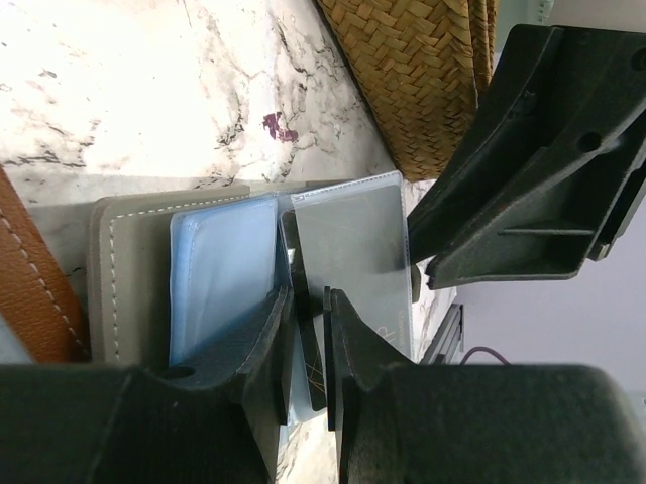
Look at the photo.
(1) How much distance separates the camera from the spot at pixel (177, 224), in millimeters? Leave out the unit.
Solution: 84
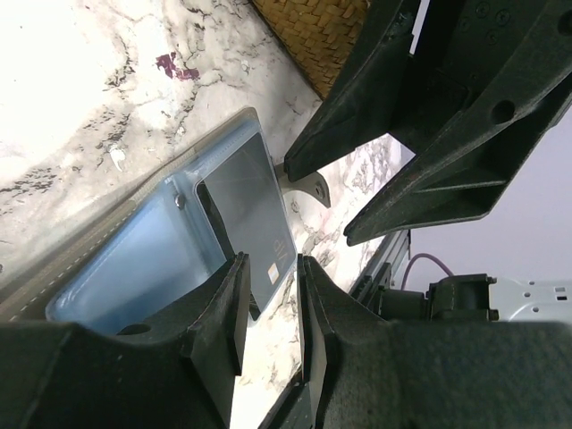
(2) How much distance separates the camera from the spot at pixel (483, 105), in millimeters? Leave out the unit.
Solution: 137
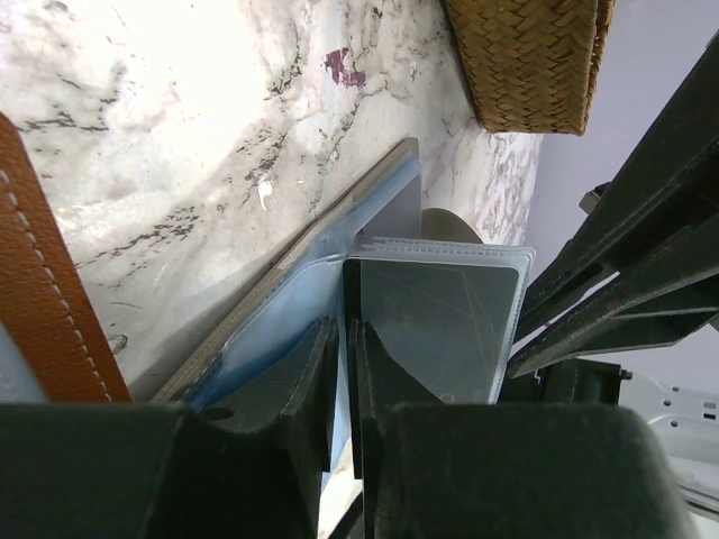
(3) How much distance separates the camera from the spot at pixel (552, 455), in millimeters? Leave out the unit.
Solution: 31
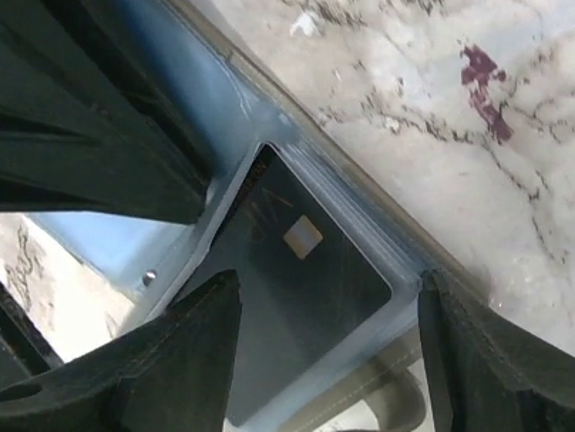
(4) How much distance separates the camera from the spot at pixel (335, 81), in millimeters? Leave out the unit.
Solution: 150
